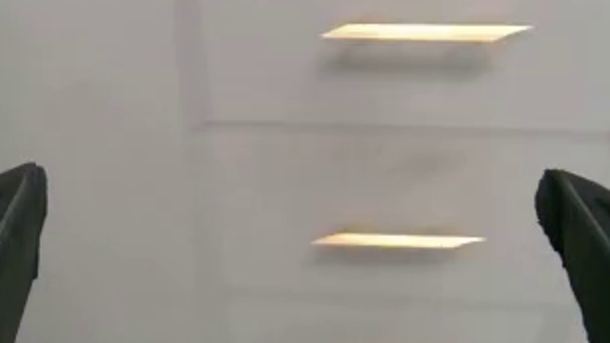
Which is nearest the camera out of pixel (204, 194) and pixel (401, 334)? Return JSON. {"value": "pixel (204, 194)"}
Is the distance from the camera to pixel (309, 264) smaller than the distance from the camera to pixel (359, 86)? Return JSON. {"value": false}
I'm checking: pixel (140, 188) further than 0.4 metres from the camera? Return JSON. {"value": true}
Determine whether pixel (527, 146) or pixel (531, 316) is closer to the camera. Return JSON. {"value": "pixel (527, 146)"}
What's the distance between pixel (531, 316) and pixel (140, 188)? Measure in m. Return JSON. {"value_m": 0.463}
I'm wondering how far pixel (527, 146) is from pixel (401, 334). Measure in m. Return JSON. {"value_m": 0.280}
